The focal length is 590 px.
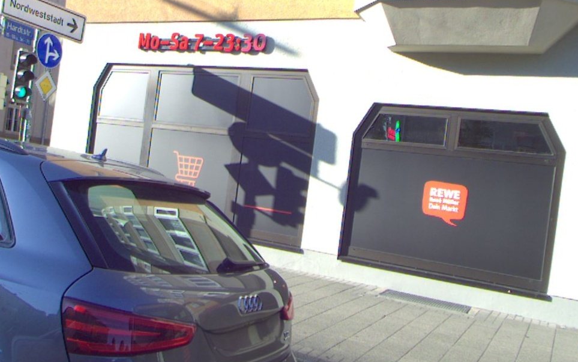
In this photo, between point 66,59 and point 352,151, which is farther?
point 66,59

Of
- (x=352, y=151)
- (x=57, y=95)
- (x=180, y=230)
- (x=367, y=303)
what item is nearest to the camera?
(x=180, y=230)

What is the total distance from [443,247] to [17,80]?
27445mm

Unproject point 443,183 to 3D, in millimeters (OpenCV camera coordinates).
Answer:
(2277, 39, 9165)

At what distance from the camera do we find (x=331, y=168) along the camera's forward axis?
9.79 m

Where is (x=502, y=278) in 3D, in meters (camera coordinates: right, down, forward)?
(2.99, 1.33, 8.80)

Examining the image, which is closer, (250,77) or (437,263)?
(437,263)

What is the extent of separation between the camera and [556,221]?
8.56 metres

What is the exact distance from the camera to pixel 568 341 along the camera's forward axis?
757 cm

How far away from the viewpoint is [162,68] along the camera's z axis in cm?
1131

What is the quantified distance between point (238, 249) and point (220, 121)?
8.03m

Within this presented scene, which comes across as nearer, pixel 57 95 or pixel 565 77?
pixel 565 77

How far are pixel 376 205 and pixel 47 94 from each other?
19.7ft

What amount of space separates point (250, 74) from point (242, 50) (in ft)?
1.40

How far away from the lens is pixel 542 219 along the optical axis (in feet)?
28.4

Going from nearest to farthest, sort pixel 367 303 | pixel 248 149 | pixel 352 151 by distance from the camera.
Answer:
pixel 367 303
pixel 352 151
pixel 248 149

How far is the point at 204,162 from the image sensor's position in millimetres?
10787

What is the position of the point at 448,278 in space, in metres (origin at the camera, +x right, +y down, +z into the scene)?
(2.29, 1.37, 8.97)

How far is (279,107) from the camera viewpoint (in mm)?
10280

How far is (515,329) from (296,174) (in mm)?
4008

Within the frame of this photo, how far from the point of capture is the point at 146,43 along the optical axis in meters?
11.3

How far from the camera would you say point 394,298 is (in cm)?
869

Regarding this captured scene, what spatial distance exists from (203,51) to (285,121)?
2091 millimetres
